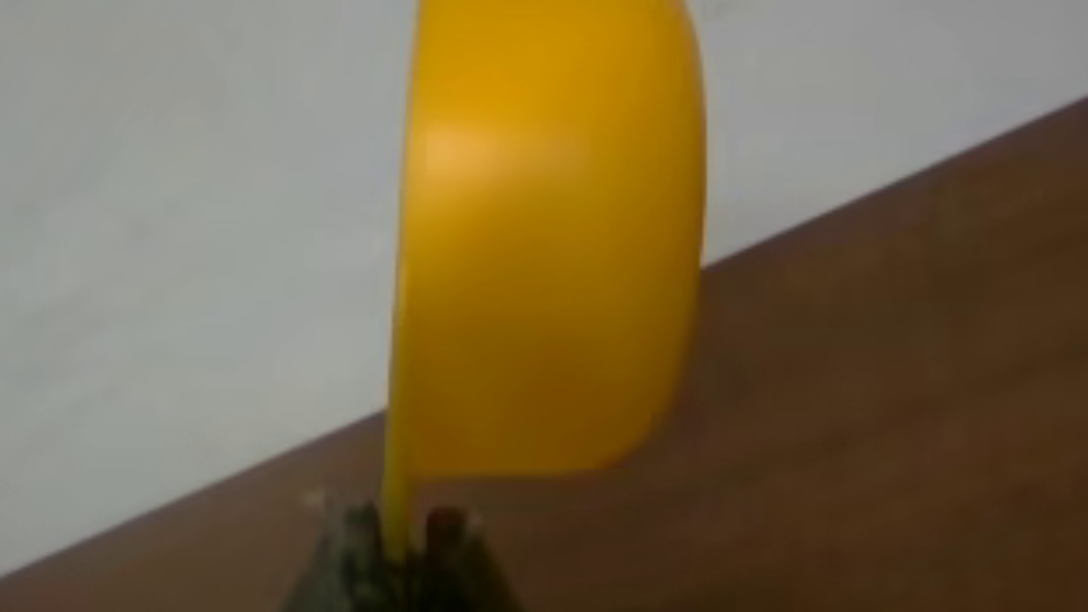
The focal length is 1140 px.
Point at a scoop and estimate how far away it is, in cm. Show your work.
Pixel: (554, 131)
Endpoints: (398, 233), (699, 253)
Apparent size = sqrt((699 - 398)**2 + (253 - 233)**2) = 302 px
True size ~ 2.7 cm
Distance = focal length * true size / apparent size = 1140 * 2.7 / 302 = 10.2 cm
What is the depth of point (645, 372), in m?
0.10
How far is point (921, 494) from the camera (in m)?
0.37
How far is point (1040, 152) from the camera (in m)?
0.43
